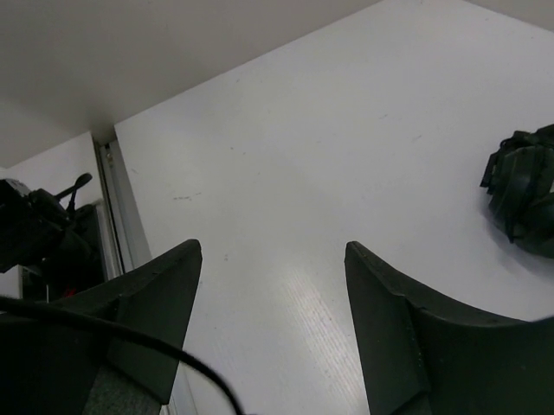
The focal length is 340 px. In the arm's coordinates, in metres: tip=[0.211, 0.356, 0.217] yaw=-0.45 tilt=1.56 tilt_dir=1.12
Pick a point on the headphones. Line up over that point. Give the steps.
Headphones: at (518, 177)
Where the gripper would land: (328, 368)
Error right in the image ≈ 0.192 m
Error up in the image ≈ 0.135 m
Image right, in the arm's axes = (cos(yaw), sin(yaw)) = (cos(-0.45), sin(-0.45)) = (0.900, -0.435)
Image up, in the arm's axes = (-sin(yaw), cos(yaw)) = (0.435, 0.900)
Move = error right × image right + error up × image up = 0.192 × (0.900, -0.435) + 0.135 × (0.435, 0.900) = (0.232, 0.038) m
New position = tip + move = (0.211, 0.356) + (0.232, 0.038) = (0.443, 0.394) m
Distance to move = √(0.232² + 0.038²) = 0.235 m
Lined up before moving (within 0.02 m)? 0.235 ≥ 0.02, so no
